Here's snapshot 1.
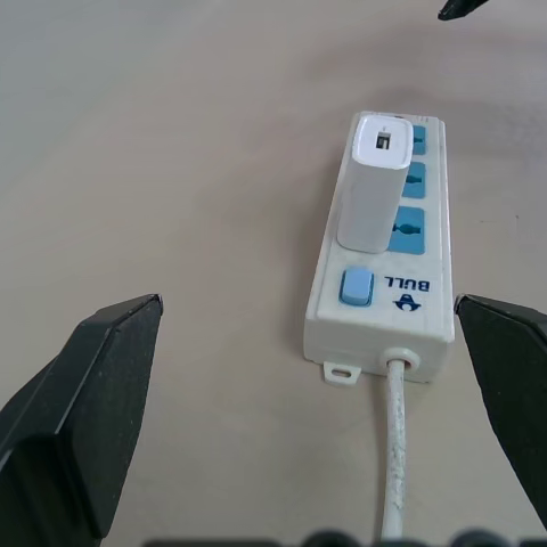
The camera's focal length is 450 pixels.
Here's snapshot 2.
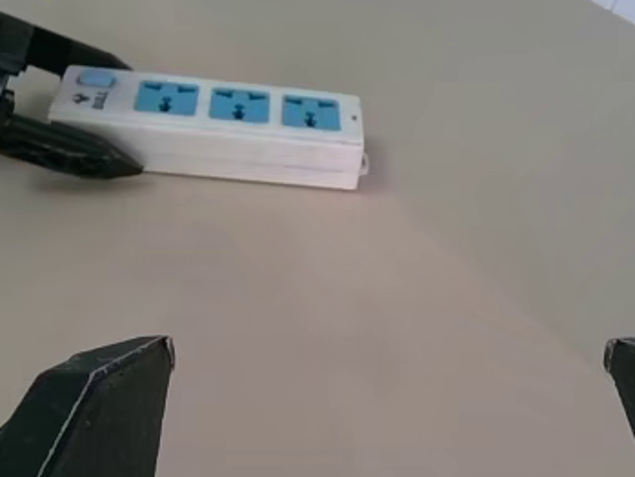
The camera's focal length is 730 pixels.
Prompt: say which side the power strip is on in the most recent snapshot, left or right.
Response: Left

